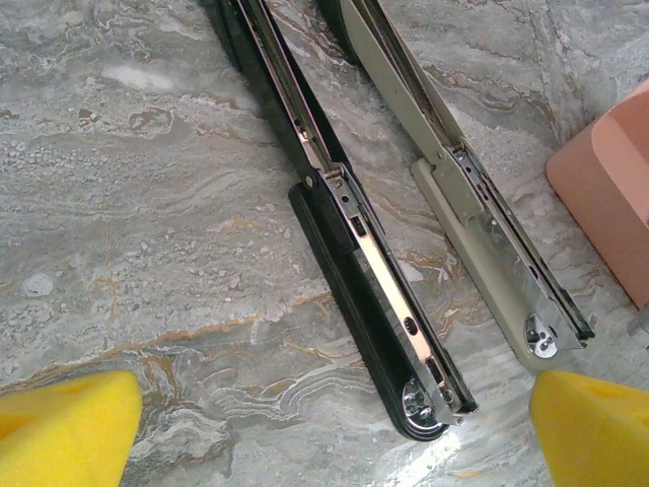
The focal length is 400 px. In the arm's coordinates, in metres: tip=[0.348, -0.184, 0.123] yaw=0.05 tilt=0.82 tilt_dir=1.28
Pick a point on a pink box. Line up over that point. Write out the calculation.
Pink box: pixel (608, 194)
Spot straight below the gripper: (259, 383)
Gap right in the picture: about 0.218 m
Gap up in the picture: about 0.116 m
Picture right, in the arm's axes = (cos(yaw), sin(yaw)) = (cos(0.05), sin(0.05)) = (0.999, 0.050)
Picture up, in the arm's axes = (-sin(yaw), cos(yaw)) = (-0.050, 0.999)
Move = gap right * picture right + gap up * picture up = 0.218 * (0.999, 0.050) + 0.116 * (-0.050, 0.999) = (0.212, 0.127) m
Target = tip + move = (0.348, -0.184) + (0.212, 0.127) = (0.560, -0.057) m
Length of the move = sqrt(0.212^2 + 0.127^2) = 0.247 m
Lined up before moving (within 0.02 m)? 0.247 >= 0.02, so no
